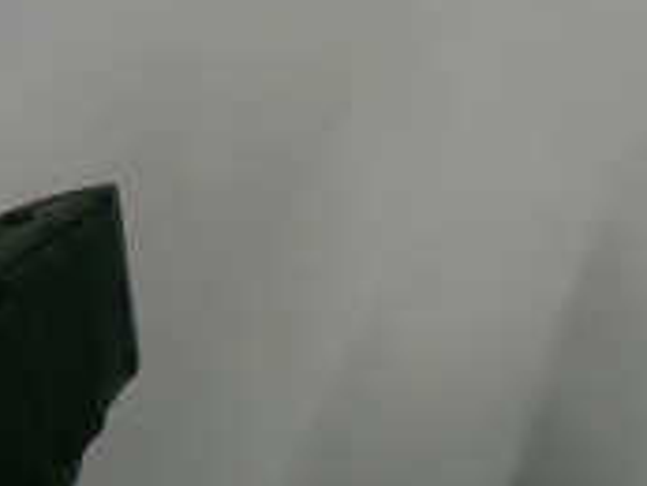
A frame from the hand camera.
The photo places point (271,349) at a depth of 15.0 centimetres.
Straight-line distance, point (308,357) to point (327,476): 2.1 centimetres.
From the lens, point (308,357) is about 15.0 centimetres away.
The depth of point (428,72) is 17.5 centimetres.
